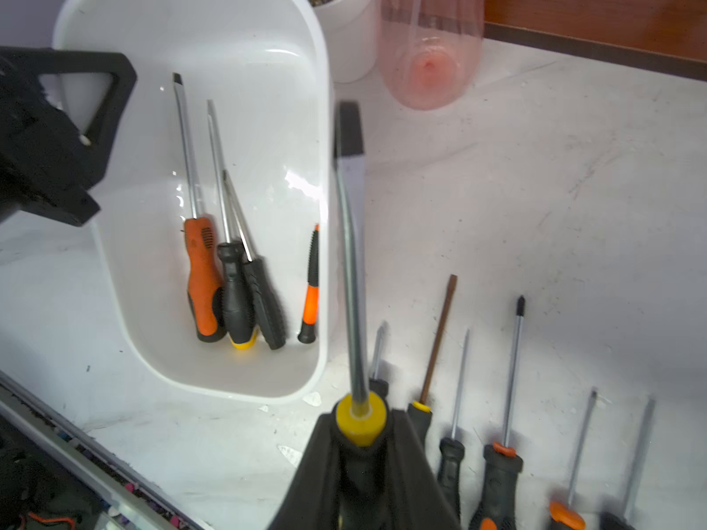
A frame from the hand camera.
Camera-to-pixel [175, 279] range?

255 millimeters

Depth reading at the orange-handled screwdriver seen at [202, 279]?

247 millimeters

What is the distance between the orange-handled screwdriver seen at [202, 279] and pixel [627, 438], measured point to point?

330 millimeters

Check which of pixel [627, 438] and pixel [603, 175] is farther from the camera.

pixel [603, 175]

